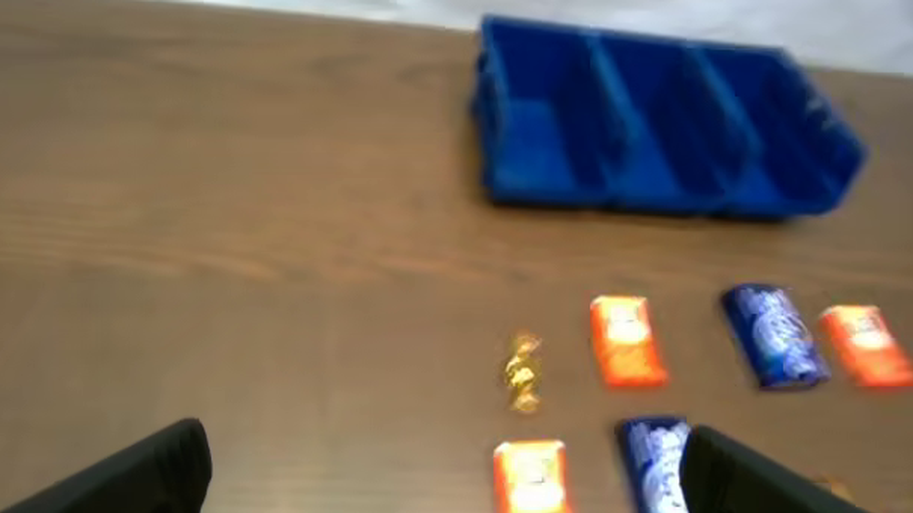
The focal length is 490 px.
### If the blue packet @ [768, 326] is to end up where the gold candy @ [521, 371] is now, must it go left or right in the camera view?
Left.

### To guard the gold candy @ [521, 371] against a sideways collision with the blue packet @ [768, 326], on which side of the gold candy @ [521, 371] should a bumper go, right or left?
Right.

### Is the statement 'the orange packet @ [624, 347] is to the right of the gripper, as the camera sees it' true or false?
True.

